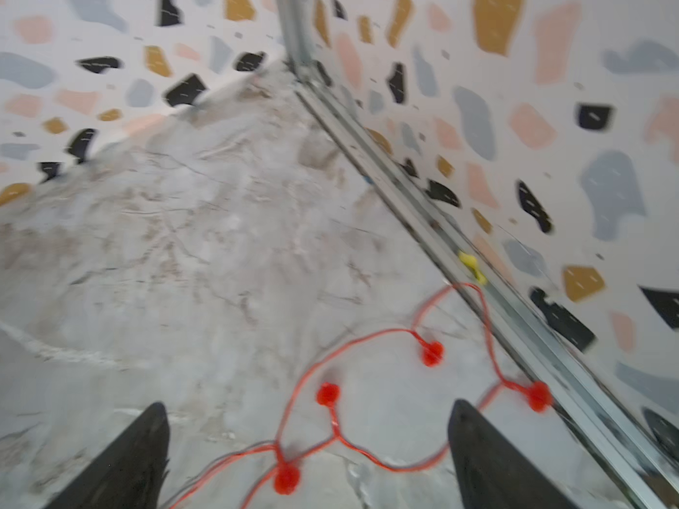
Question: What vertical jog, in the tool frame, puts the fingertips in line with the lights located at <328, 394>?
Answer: 5.2 inches down

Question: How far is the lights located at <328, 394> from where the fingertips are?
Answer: About 6.8 inches

